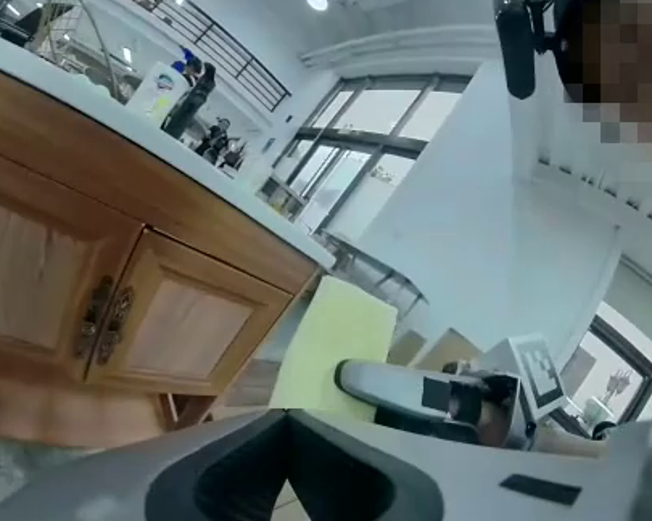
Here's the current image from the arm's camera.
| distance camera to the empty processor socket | Not visible |
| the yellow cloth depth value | 0.171 m |
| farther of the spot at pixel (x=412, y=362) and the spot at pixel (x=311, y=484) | The spot at pixel (x=412, y=362) |
